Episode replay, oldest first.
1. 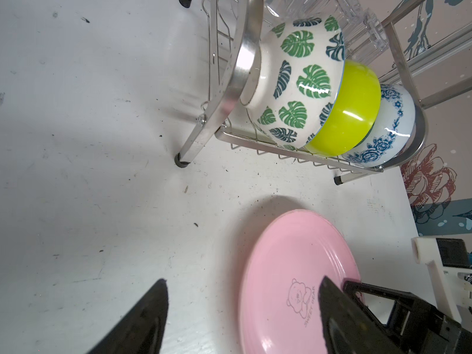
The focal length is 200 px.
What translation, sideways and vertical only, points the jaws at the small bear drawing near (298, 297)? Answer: 73 millimetres right / 161 millimetres down.
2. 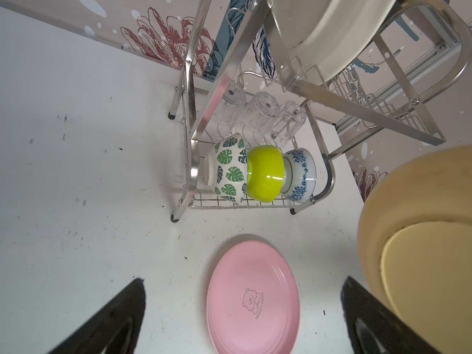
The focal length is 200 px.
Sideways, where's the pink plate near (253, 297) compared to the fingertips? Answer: 24 millimetres right.
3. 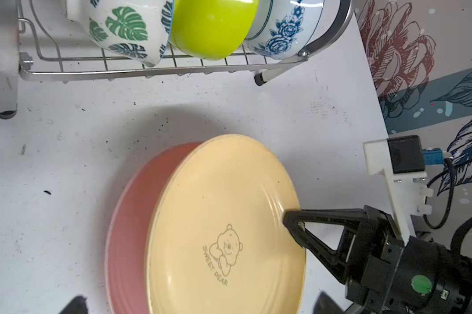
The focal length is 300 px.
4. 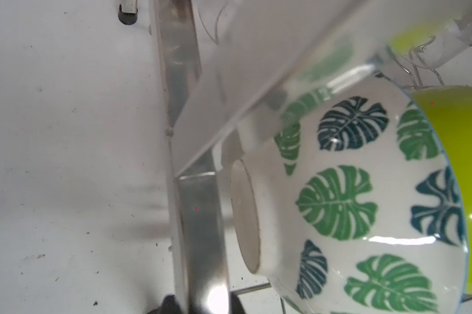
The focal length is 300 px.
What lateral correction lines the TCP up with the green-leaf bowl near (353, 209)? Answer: 53 millimetres right.
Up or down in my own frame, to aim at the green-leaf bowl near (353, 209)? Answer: Up.
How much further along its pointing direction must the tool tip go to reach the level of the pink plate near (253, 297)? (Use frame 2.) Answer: 177 millimetres.
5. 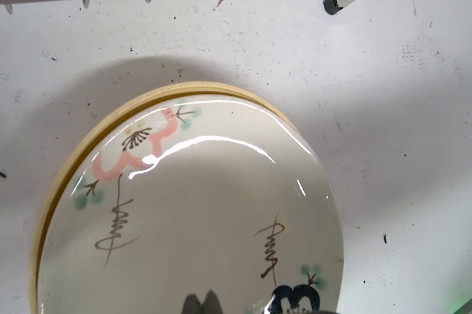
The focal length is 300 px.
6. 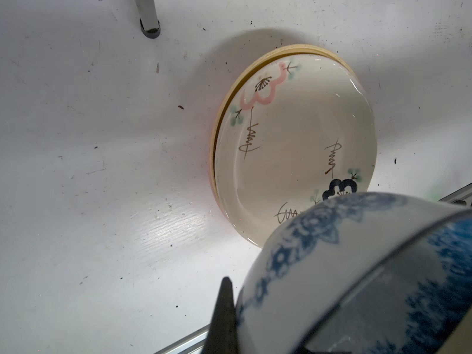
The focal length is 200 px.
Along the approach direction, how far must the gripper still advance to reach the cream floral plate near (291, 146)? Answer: 150 millimetres.
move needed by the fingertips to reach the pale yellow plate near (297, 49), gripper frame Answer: 55 millimetres right / 101 millimetres up / 155 millimetres forward.
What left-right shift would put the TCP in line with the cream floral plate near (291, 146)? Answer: 58 millimetres right.
